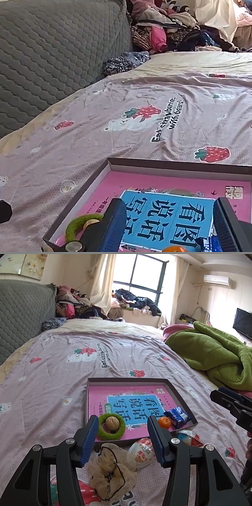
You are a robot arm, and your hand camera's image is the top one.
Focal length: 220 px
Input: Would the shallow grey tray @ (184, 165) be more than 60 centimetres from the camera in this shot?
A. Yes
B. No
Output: B.
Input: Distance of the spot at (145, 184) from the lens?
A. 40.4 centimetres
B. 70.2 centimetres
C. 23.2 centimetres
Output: A.
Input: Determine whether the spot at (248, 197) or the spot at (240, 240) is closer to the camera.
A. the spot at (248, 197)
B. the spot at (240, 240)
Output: B.
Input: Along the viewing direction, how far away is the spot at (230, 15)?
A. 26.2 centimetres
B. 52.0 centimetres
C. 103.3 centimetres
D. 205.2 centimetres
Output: D.
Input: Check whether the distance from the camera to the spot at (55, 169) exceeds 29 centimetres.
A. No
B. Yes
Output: B.
